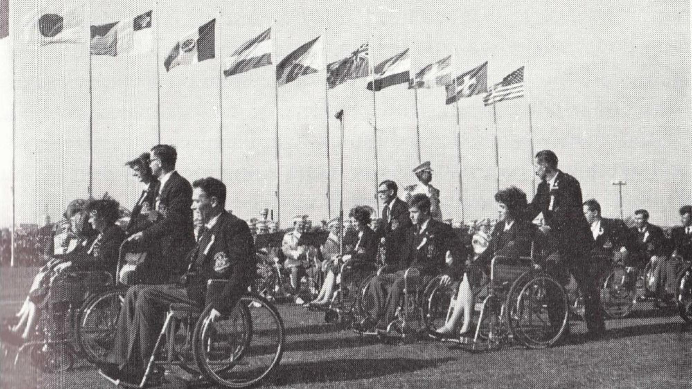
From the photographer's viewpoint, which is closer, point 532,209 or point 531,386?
point 531,386

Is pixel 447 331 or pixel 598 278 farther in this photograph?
pixel 598 278

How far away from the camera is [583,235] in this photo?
21.6ft

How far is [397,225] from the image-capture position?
712 cm

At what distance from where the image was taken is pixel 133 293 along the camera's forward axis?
4664 mm

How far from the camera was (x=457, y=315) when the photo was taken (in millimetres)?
6129

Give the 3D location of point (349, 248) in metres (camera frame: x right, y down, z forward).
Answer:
(0.05, 0.73, 9.62)

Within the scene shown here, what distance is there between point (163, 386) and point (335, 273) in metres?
4.17

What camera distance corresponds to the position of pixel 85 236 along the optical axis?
6246 mm

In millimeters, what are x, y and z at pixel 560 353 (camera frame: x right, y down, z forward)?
(1708, 1267, 5605)

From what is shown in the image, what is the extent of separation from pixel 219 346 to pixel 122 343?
64 centimetres

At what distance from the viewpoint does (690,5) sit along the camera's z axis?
5.47 meters

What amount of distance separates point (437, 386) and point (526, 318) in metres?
1.78

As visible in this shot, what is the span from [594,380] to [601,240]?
4.61 m

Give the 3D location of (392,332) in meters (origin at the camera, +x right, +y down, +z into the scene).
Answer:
(0.46, 1.36, 6.93)

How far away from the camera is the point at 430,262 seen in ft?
20.8

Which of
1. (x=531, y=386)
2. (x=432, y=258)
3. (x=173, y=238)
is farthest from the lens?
(x=432, y=258)

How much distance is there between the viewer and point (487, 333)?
639cm

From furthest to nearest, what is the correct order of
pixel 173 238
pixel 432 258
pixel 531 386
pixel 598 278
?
pixel 598 278
pixel 432 258
pixel 173 238
pixel 531 386

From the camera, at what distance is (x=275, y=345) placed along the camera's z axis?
471 centimetres

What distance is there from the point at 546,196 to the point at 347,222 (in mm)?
6040

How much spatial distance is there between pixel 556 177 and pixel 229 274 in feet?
11.4

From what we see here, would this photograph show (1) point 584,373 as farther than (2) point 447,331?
No
